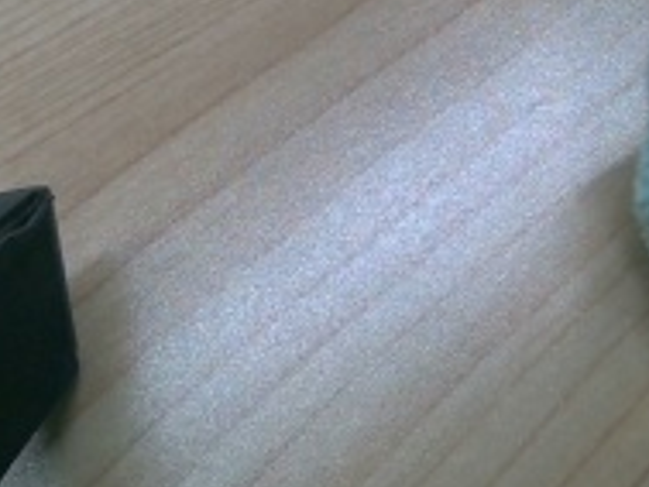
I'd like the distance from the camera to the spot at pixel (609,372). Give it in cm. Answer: ~9.4 centimeters
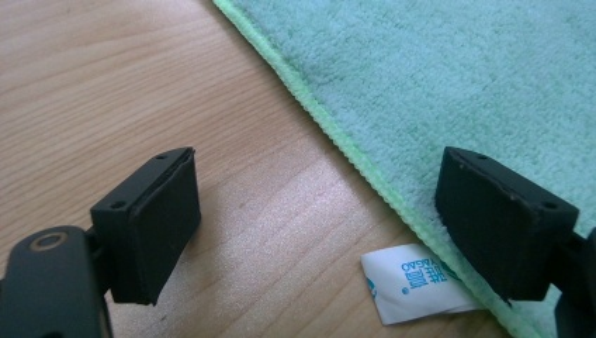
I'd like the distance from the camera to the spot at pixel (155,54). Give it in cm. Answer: ~13.4 centimeters
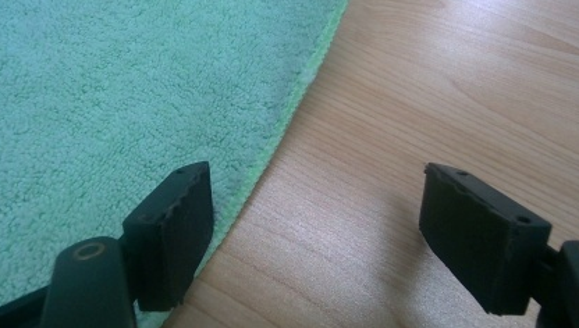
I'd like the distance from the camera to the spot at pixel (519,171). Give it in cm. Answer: ~11.8 centimeters
